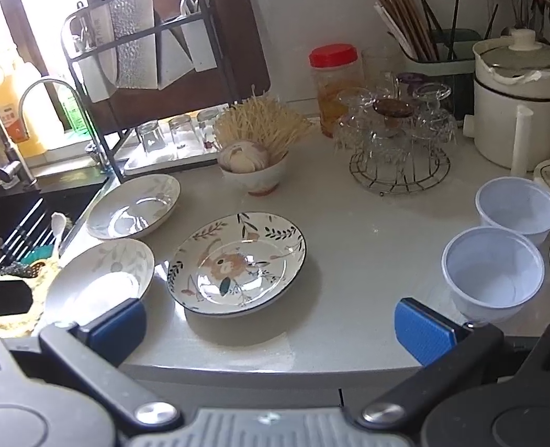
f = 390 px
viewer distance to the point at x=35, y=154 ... 94.0 centimetres.
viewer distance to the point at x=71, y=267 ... 53.4 centimetres.
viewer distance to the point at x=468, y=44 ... 59.5 centimetres.
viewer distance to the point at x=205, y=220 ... 60.5 centimetres.
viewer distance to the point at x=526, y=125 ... 42.9 centimetres.
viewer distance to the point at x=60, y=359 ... 7.0 centimetres.
